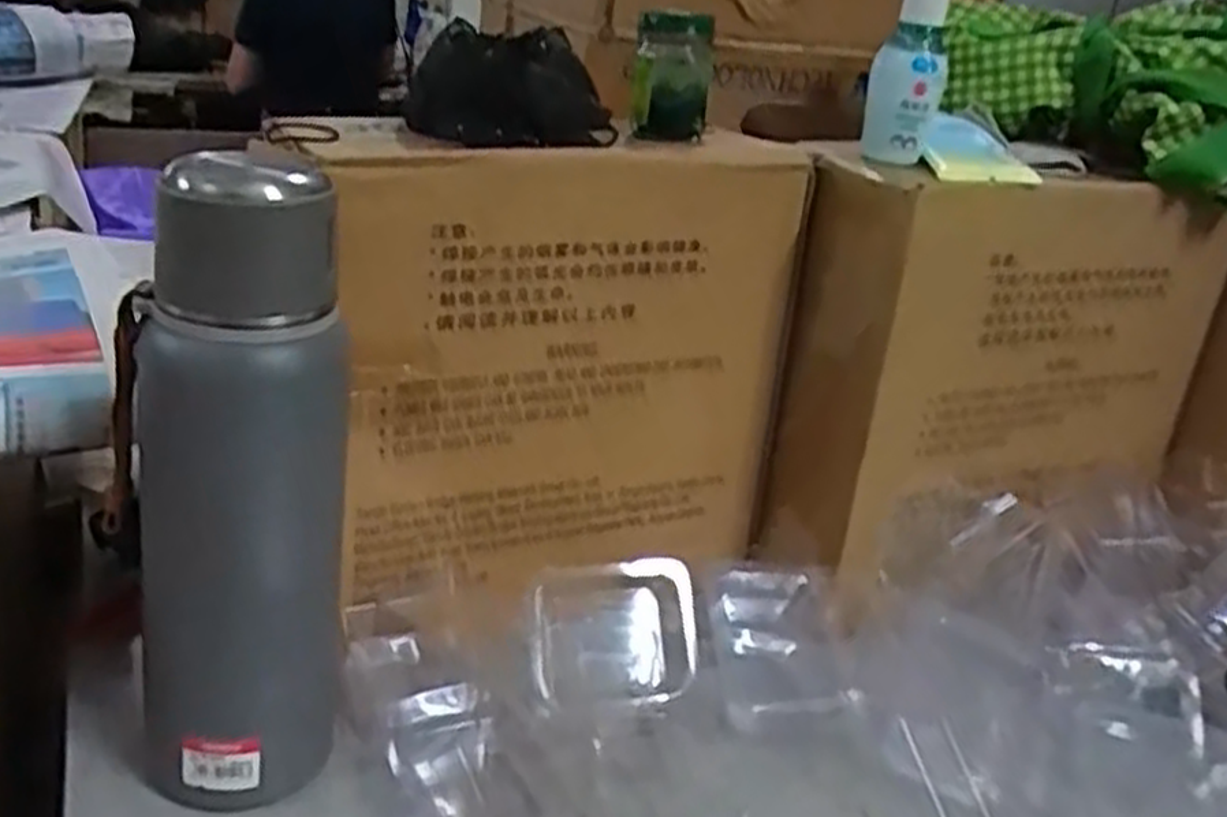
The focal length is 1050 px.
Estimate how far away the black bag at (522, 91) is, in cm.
53.4
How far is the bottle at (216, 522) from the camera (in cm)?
44.5
